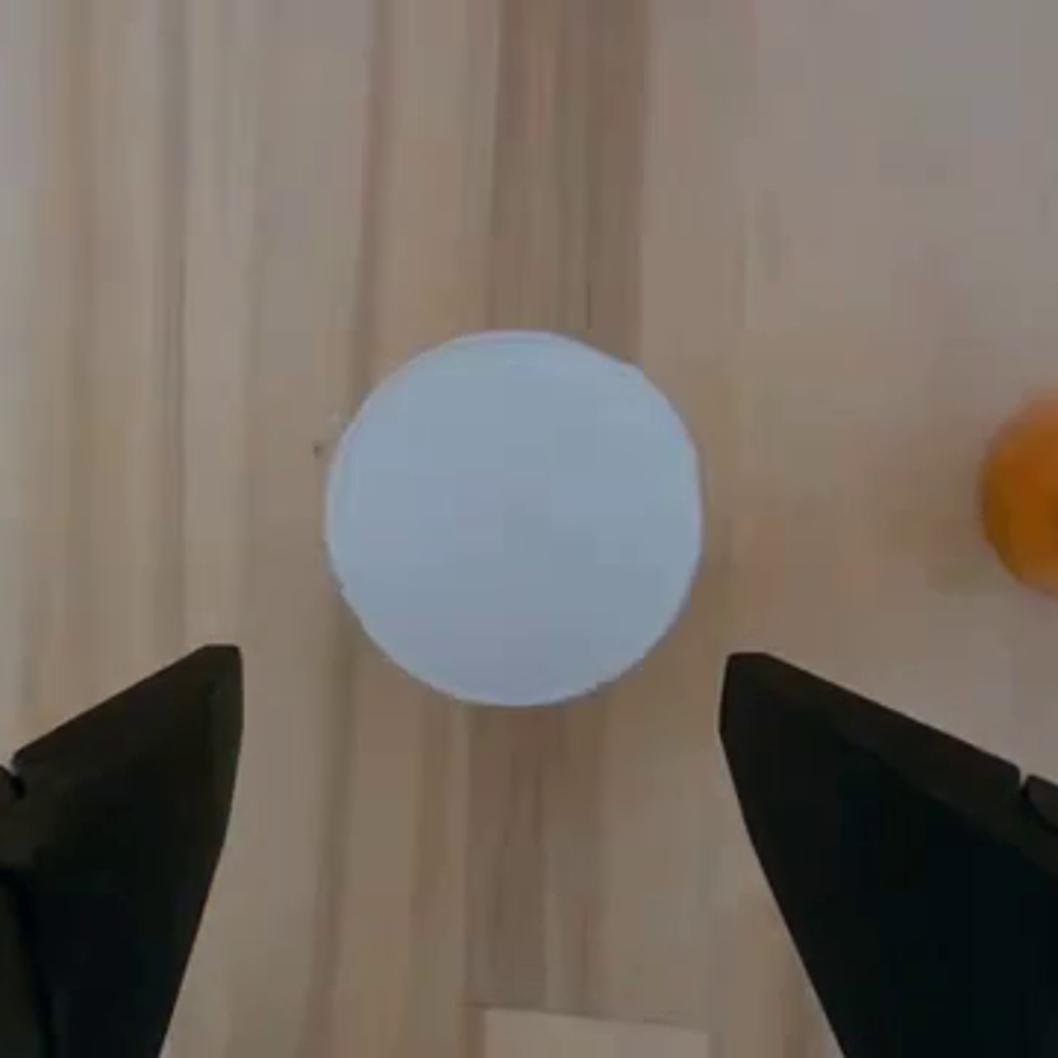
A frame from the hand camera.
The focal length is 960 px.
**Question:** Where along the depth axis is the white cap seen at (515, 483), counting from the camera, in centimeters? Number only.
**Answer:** 11.2

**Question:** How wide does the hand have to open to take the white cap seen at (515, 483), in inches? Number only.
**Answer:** 1.7

